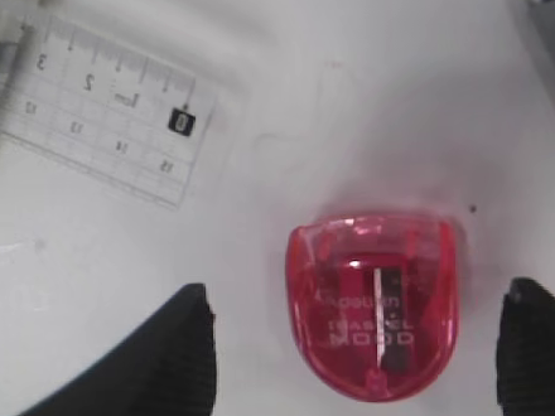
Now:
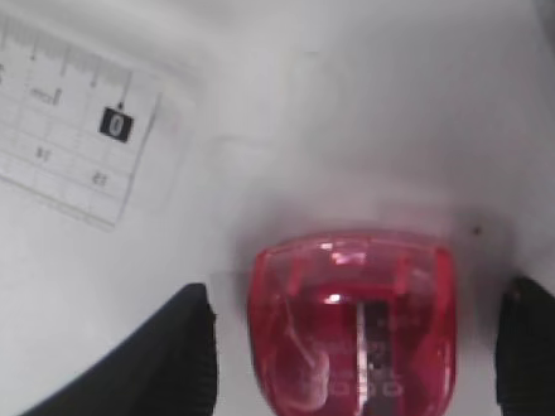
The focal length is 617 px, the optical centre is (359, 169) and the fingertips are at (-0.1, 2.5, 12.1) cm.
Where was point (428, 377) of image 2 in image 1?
[434, 329]
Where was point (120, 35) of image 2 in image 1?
[187, 50]
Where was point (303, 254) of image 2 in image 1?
[330, 228]
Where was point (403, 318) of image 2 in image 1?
[412, 278]
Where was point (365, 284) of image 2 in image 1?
[381, 250]
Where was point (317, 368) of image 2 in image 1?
[342, 322]
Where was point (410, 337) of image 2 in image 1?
[419, 294]
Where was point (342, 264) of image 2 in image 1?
[362, 235]
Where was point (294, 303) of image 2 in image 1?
[323, 267]
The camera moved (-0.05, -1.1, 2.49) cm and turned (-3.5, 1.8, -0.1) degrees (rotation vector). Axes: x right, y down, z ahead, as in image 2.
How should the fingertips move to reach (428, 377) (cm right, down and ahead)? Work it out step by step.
Same point in image 1: (434, 329)
Lens distortion: small
With the camera's turn undone = (434, 329) rotated by (3.5, -1.8, 0.1) degrees = (413, 289)
Parallax in y = 289 - 377 = -88 px
Pixels from centre = 289 - 169 = 120 px
Depth = (focal length * move down - pixels from centre * move ahead) / parallax = (617 * (-1.1) - 120 * 2.49) / (-88) = (-678.7 - 298.8) / (-88) = -977.5 / (-88) = 11.1 cm
Right of the camera = (x - centre x) * depth / focal length = (428 - 359) * 11.1 / 617 = 1.2 cm
Down from the camera = (y - centre y) * depth / focal length = (377 - 169) * 11.1 / 617 = 3.7 cm
Offset = (right, down, depth) - fingertips = (1.2, 3.7, 11.1) - (-0.1, 2.5, 12.1) = (1.3, 1.2, -1.0) cm
If I closed now, would that point be between the fingertips? yes
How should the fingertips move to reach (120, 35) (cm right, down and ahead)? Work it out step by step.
Same point in image 1: (187, 50)
Lens distortion: small
With the camera's turn undone = (187, 50) rotated by (3.5, -1.8, 0.1) degrees = (164, 9)
Parallax in x = 164 - 120 = 44 px
Pixels from centre = 164 - 359 = -195 px
Depth = (focal length * move right - pixels from centre * move ahead) / parallax = (617 * (-0.05) - (-195) * 2.49) / 44 = (-30.85 - (-485.55)) / 44 = 454.7 / 44 = 10.3 cm
Right of the camera = (x - centre x) * depth / focal length = (120 - 359) * 10.3 / 617 = -4.0 cm
Down from the camera = (y - centre y) * depth / focal length = (35 - 169) * 10.3 / 617 = -2.2 cm
Offset = (right, down, depth) - fingertips = (-4.0, -2.2, 10.3) - (-0.1, 2.5, 12.1) = (-3.9, -4.7, -1.8) cm
If I closed now, would that point be between the fingertips? no
